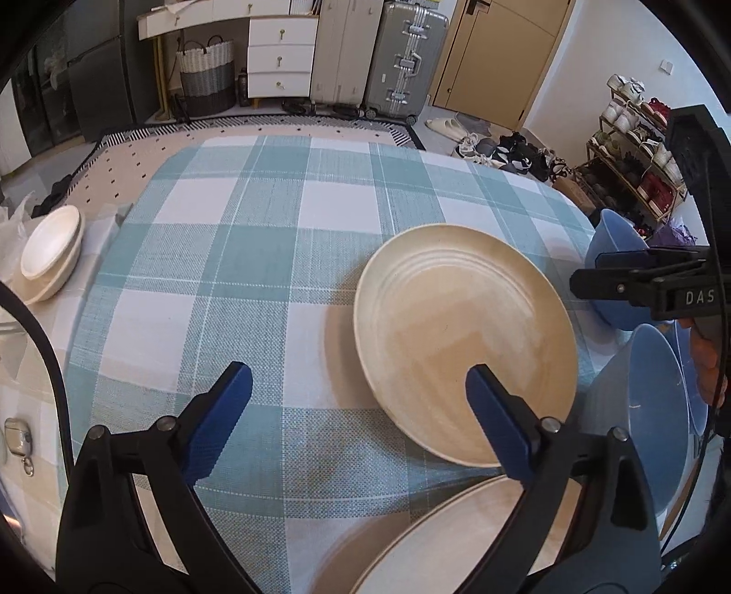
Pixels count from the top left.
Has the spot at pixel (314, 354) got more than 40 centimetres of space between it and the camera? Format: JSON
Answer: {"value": false}
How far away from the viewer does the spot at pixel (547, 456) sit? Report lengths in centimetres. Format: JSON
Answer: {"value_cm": 5.1}
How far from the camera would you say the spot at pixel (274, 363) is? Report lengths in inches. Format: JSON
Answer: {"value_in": 6.8}
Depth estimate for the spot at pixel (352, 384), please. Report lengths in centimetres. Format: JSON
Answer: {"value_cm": 17.4}
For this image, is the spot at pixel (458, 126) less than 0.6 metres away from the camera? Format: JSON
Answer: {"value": false}
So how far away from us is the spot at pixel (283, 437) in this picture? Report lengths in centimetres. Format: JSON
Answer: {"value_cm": 14.7}
